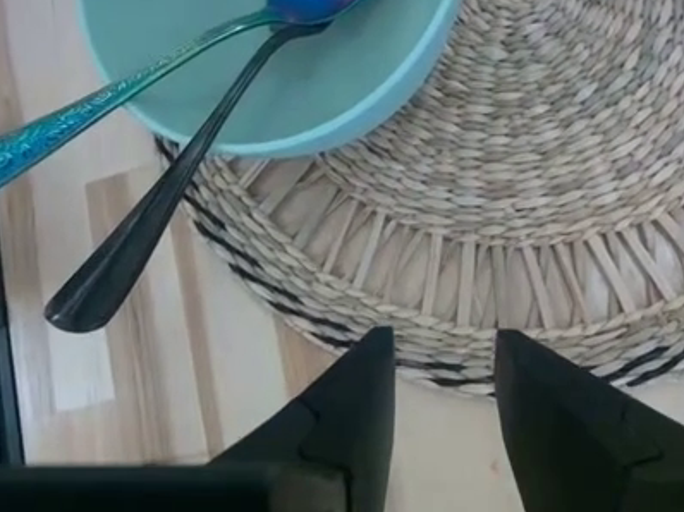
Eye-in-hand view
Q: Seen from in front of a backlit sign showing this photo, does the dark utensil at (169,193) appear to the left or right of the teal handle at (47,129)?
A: right
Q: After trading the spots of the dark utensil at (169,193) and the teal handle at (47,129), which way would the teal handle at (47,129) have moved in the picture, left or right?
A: right
